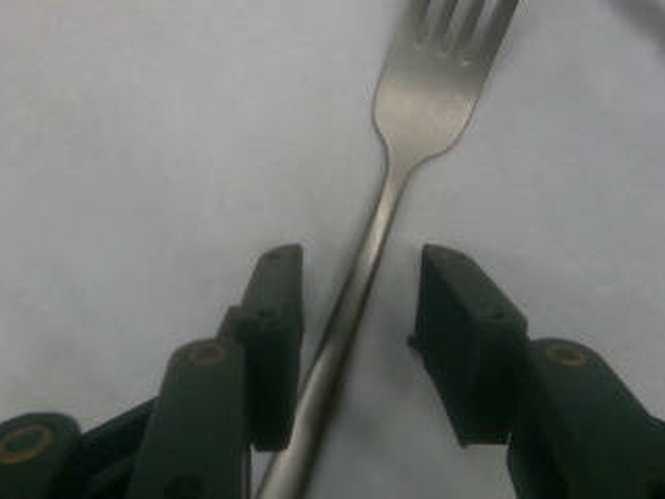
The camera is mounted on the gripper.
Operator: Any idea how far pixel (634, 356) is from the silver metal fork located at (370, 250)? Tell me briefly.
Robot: Approximately 2.8 inches.
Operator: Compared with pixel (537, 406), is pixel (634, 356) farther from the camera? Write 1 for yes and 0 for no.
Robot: 1
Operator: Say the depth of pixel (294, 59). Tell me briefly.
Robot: The camera is 4.4 inches from pixel (294, 59).
